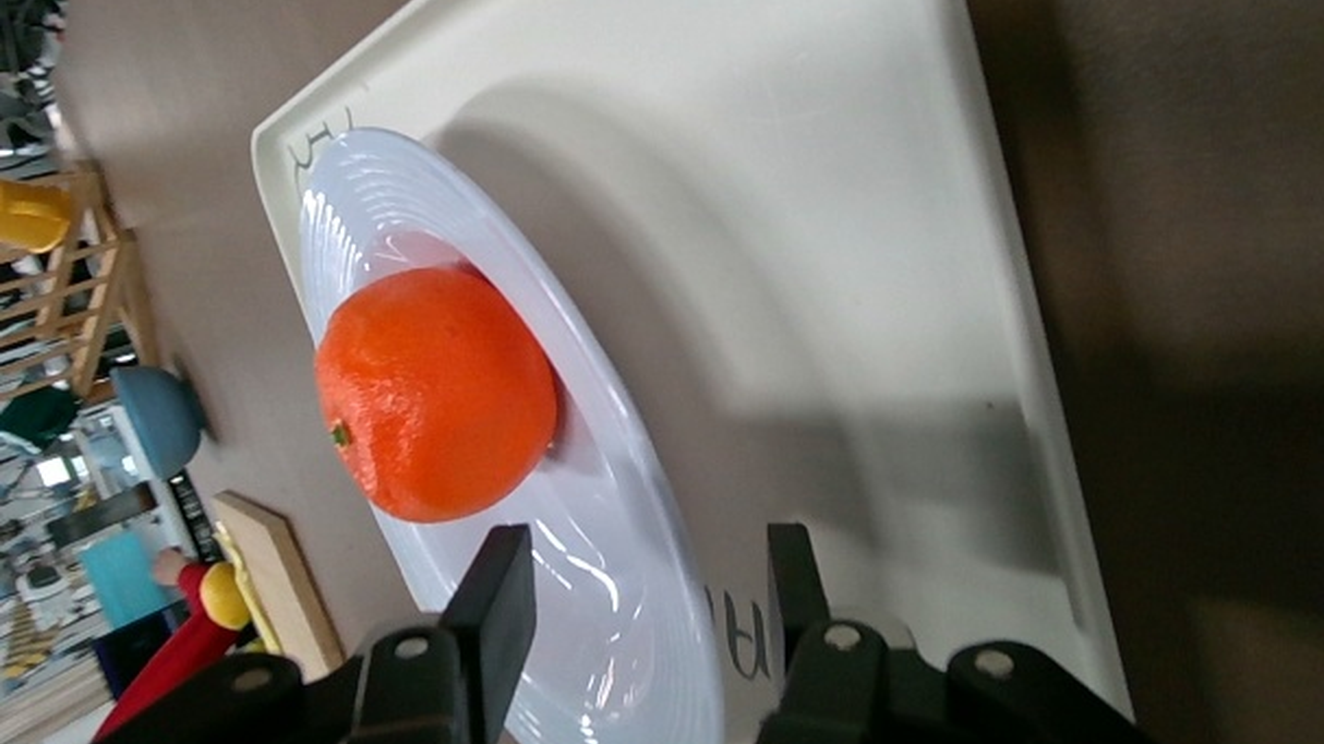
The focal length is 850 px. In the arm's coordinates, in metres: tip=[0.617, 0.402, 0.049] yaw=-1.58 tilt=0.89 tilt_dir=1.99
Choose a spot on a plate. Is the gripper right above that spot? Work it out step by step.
Plate: pixel (618, 694)
Where the gripper would land: (804, 459)
Error right in the image ≈ -0.044 m
Error up in the image ≈ -0.099 m
Image right, in the arm's axes = (cos(yaw), sin(yaw)) = (cos(-1.58), sin(-1.58)) = (-0.009, -1.000)
Image up, in the arm's axes = (-sin(yaw), cos(yaw)) = (1.000, -0.009)
Move = error right × image right + error up × image up = -0.044 × (-0.009, -1.000) + (-0.099) × (1.000, -0.009) = (-0.099, 0.045) m
New position = tip + move = (0.617, 0.402) + (-0.099, 0.045) = (0.518, 0.447) m
Distance to move = √((-0.099)² + 0.045²) = 0.109 m
Lined up (within 0.02 m)? 0.109 ≥ 0.02, so no
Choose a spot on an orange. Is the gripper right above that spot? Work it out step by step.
Orange: pixel (432, 378)
Where the gripper would land: (804, 459)
Error right in the image ≈ -0.088 m
Error up in the image ≈ 0.001 m
Image right, in the arm's axes = (cos(yaw), sin(yaw)) = (cos(-1.58), sin(-1.58)) = (-0.009, -1.000)
Image up, in the arm's axes = (-sin(yaw), cos(yaw)) = (1.000, -0.009)
Move = error right × image right + error up × image up = -0.088 × (-0.009, -1.000) + 0.001 × (1.000, -0.009) = (0.002, 0.088) m
New position = tip + move = (0.617, 0.402) + (0.002, 0.088) = (0.619, 0.490) m
Distance to move = √(0.002² + 0.088²) = 0.088 m
Lined up (within 0.02 m)? 0.088 ≥ 0.02, so no
